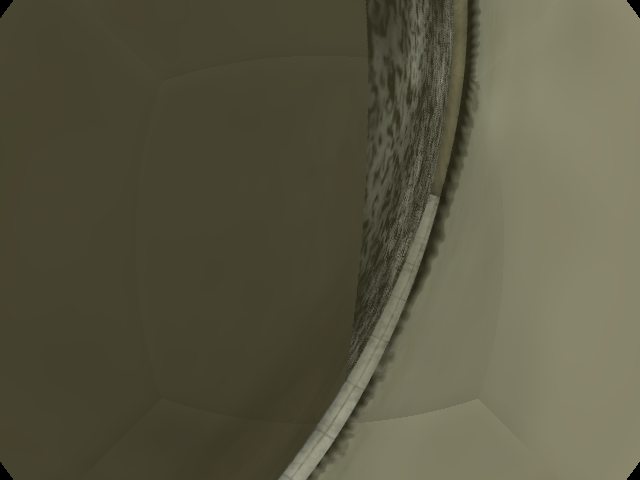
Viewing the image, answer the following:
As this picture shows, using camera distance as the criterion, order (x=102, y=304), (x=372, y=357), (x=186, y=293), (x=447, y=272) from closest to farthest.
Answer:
(x=102, y=304) → (x=186, y=293) → (x=447, y=272) → (x=372, y=357)

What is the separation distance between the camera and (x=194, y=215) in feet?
0.255

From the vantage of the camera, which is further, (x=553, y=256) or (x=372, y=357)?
(x=372, y=357)

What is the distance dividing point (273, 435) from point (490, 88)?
1.622ft

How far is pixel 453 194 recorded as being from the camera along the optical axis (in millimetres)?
343

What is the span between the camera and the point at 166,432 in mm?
83

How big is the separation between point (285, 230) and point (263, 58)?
0.092 meters

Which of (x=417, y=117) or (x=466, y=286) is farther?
(x=417, y=117)

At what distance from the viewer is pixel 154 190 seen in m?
0.060

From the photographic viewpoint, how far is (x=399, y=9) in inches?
6.42

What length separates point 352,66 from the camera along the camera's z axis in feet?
0.436

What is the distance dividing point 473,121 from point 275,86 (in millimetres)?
275

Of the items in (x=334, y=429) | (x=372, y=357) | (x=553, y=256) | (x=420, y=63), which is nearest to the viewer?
(x=553, y=256)

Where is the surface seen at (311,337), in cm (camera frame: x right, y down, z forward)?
(-1.0, 11.0, 24.9)

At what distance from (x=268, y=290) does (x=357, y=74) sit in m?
0.165

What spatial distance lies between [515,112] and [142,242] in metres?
0.147

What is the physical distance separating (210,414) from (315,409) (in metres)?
0.530

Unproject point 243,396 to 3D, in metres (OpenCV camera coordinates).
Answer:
(-0.062, 0.126, 0.153)

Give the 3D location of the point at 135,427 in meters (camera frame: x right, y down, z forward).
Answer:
(-0.092, 0.093, 0.063)

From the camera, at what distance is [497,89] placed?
0.096 meters

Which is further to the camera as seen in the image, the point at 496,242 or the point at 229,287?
the point at 229,287

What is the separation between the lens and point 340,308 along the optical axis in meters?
0.318

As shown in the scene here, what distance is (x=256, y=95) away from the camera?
0.081 m
